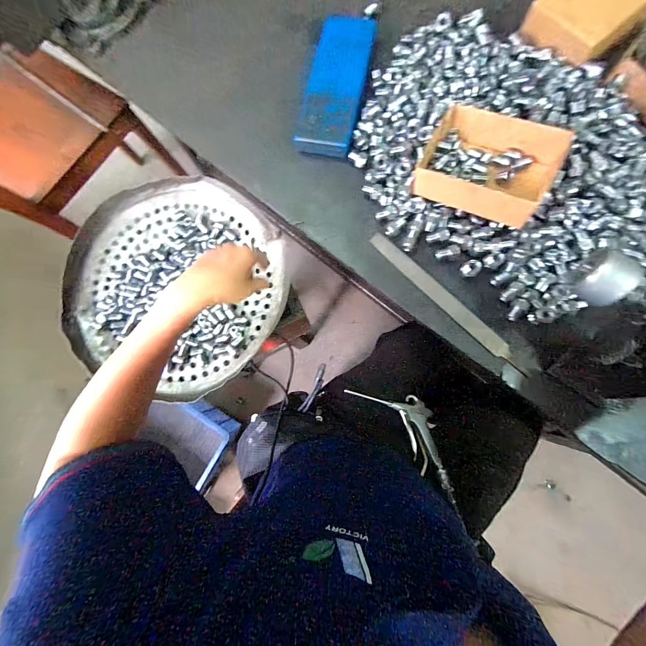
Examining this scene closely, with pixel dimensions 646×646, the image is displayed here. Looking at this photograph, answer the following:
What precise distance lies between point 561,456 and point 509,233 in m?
0.882

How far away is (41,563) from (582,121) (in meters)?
0.777

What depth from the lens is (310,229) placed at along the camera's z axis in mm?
483

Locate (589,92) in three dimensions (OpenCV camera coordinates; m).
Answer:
(0.401, -0.347, 0.446)

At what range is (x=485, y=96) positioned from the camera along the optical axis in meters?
0.463

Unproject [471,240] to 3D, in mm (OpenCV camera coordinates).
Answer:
(216, -120, 431)

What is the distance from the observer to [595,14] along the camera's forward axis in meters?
0.434

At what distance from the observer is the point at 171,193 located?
548mm

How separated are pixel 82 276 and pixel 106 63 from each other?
416mm

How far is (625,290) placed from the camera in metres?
0.254

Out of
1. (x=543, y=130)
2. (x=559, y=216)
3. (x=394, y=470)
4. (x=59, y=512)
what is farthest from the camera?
(x=394, y=470)

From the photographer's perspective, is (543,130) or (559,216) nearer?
(543,130)

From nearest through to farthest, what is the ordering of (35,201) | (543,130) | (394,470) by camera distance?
1. (543,130)
2. (394,470)
3. (35,201)

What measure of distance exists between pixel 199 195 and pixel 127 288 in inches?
8.35

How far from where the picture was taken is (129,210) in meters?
0.539

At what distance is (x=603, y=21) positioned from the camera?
429 mm

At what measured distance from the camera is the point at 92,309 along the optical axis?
527 millimetres

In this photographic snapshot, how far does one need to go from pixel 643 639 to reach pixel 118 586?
1.709 feet

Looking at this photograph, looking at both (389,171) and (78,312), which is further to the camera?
(78,312)

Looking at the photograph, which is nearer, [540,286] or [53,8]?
[540,286]

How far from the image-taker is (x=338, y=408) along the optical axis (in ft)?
1.809

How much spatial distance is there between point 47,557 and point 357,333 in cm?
89.2

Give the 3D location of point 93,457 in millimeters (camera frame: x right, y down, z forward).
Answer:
(-202, 118, 261)
